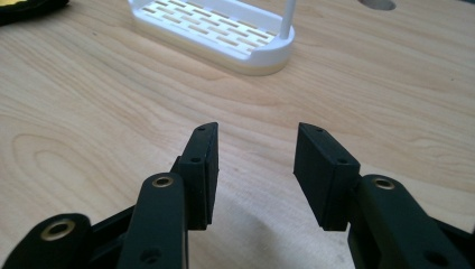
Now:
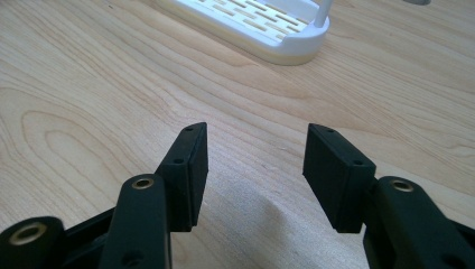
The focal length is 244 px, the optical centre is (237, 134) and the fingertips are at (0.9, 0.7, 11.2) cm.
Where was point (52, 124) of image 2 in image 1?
[41, 145]
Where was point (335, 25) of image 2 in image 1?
[304, 34]
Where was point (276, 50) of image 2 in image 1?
[248, 63]
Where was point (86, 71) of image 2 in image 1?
[72, 94]
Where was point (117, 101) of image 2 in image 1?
[100, 120]
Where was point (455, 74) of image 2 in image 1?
[418, 72]
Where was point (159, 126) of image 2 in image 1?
[139, 140]
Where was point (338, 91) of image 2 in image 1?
[307, 96]
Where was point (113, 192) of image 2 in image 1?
[98, 203]
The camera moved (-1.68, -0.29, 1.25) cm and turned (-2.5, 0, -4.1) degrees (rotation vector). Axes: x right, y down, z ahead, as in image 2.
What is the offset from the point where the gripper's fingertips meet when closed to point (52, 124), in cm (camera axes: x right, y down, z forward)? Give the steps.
Match in image 1: (41, 145)
Lens distortion: small, but the shift is too small to rely on once the turn is undone
Depth by eye ≈ 13.8 cm
Right of the camera = (x − centre x) × depth ÷ focal length = (52 − 237) × 13.8 ÷ 244 = -10.5 cm
Down from the camera = (y − centre y) × depth ÷ focal length = (124 − 134) × 13.8 ÷ 244 = -0.6 cm
From the fingertips = (right, down, depth) − fingertips = (-10.5, -0.6, 13.8) − (0.9, 0.7, 11.2) = (-11.4, -1.3, 2.6) cm
Would the fingertips close on that exact spot? no
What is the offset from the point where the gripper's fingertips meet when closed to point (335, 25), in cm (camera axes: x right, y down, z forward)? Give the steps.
Match in image 1: (304, 34)
Lens distortion: small
With the camera's turn undone = (304, 34) rotated by (2.5, 0, 4.1) degrees = (313, 27)
Parallax in x = 313 − 335 = -22 px
Pixels from centre = 313 − 237 = 76 px
Depth = (focal length × move right − pixels from centre × move ahead) ÷ parallax = (244 × (-1.68) − 76 × 1.25) ÷ (-22) = (-409.92 − 95) ÷ (-22) = -504.92 ÷ (-22) = 23.0 cm
Right of the camera = (x − centre x) × depth ÷ focal length = (335 − 237) × 23.0 ÷ 244 = 9.2 cm
Down from the camera = (y − centre y) × depth ÷ focal length = (25 − 134) × 23.0 ÷ 244 = -10.3 cm
From the fingertips = (right, down, depth) − fingertips = (9.2, -10.3, 23.0) − (0.9, 0.7, 11.2) = (8.3, -11.0, 11.8) cm
Would the fingertips close on that exact spot? no
